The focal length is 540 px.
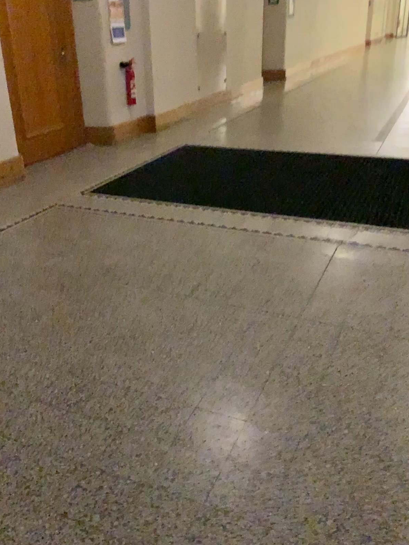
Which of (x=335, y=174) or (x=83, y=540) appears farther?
(x=335, y=174)

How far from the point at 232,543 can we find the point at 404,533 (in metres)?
0.48

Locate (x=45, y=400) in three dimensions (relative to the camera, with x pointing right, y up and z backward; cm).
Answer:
(-61, -49, -208)

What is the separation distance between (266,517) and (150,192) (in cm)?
320

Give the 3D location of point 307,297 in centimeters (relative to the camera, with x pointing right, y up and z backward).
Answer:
(53, -13, -280)

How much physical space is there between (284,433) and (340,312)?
91 cm

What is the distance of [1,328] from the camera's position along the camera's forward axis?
8.39 feet

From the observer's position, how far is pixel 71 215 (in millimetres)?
3994

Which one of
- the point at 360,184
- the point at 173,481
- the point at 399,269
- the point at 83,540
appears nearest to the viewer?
the point at 83,540

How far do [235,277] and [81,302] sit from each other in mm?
852

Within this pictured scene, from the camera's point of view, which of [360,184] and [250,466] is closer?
[250,466]

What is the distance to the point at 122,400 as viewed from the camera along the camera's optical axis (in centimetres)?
209

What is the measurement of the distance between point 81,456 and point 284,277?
1.59 m

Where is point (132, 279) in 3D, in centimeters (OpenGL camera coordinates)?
(-40, -4, -302)

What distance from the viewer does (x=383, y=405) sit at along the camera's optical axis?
6.70ft

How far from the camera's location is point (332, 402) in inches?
81.0

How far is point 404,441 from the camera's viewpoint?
188 cm

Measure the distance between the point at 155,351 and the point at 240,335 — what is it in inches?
15.5

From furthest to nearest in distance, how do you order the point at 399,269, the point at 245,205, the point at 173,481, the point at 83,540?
the point at 245,205 > the point at 399,269 > the point at 173,481 > the point at 83,540

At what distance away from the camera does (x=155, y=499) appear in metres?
1.66

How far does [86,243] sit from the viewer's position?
3.50 metres

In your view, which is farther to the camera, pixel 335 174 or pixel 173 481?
pixel 335 174

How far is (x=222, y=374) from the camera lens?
223 centimetres
